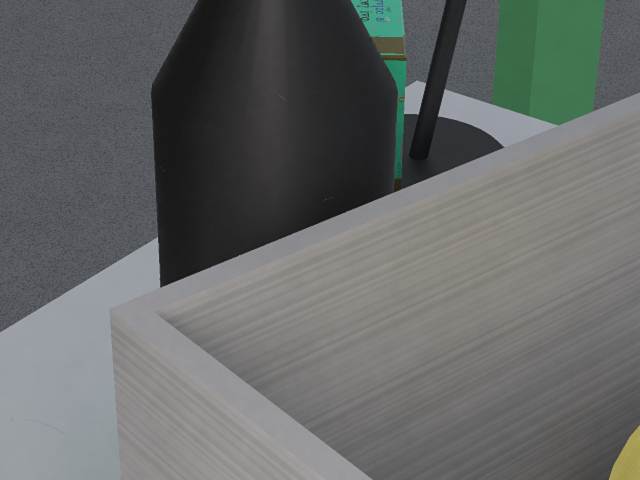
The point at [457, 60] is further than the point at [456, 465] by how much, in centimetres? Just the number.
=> 232
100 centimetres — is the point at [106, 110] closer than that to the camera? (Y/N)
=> N
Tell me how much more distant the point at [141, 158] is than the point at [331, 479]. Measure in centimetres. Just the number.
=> 218
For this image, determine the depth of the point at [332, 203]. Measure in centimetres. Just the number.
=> 54
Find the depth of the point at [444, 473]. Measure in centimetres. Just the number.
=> 59
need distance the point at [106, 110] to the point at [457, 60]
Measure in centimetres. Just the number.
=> 66
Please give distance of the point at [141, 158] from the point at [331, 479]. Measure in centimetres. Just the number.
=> 220
